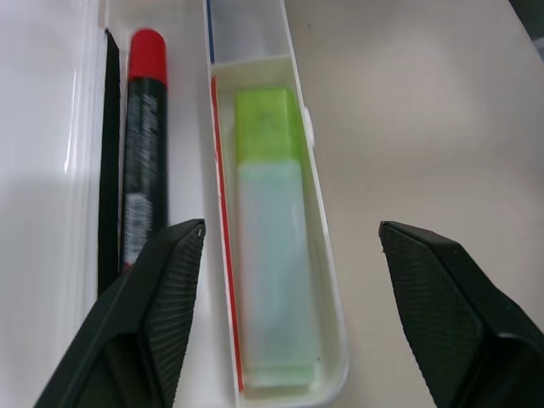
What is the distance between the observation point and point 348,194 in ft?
0.474

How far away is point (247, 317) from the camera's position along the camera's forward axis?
0.377 feet

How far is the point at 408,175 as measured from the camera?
14.5 cm

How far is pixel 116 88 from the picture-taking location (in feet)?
0.468

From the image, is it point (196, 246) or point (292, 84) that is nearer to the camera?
point (196, 246)

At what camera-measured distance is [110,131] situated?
135 millimetres

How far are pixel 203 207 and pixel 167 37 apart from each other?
9.4 centimetres

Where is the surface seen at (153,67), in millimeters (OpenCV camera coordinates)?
(-51, -59, 143)

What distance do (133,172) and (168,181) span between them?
1.5 cm

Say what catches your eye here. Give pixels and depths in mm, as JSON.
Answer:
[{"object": "green cap", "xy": [269, 127], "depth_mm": 132}, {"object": "red marker", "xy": [142, 162], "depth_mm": 127}]

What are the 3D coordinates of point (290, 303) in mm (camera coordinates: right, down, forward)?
(6, 33, 115)

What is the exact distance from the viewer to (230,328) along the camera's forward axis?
112mm

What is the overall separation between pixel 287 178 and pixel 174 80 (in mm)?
81

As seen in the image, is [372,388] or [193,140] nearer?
[372,388]

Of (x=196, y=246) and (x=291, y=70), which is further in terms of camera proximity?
(x=291, y=70)

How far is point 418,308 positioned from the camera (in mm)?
78

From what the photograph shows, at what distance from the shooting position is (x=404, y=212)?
0.139m

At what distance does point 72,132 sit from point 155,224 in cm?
5.5
